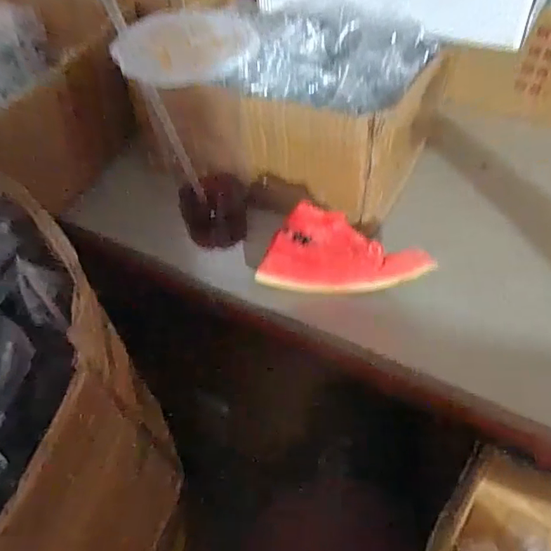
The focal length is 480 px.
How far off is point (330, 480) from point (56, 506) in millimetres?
305

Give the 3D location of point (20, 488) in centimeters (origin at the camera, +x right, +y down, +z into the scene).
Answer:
(-11.0, 9.2, 21.0)

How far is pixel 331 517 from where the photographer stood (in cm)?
46.7

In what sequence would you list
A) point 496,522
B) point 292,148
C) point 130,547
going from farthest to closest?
1. point 496,522
2. point 292,148
3. point 130,547

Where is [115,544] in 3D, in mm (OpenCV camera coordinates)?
(-99, 166, 301)

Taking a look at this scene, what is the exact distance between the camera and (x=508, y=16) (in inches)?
14.79

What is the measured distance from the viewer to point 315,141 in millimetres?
380

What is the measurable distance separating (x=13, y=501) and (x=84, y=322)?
0.095 m

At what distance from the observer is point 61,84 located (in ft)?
1.359

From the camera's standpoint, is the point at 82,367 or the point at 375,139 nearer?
the point at 82,367

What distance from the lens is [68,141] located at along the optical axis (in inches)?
17.12

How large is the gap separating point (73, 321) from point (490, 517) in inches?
16.20

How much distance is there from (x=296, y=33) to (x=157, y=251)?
0.885ft

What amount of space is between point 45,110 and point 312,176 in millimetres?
236

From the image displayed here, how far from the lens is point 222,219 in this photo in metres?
0.417

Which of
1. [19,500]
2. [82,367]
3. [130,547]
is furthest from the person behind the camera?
[130,547]

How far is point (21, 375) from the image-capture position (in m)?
0.257

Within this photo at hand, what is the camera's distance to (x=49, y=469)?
0.743 feet

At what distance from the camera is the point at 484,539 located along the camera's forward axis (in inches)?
17.35

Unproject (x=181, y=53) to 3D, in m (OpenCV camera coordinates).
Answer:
(-0.060, -0.141, 0.302)

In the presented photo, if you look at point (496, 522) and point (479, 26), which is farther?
point (496, 522)

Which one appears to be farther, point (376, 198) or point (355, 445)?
point (355, 445)

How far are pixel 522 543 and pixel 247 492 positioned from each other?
0.253 m
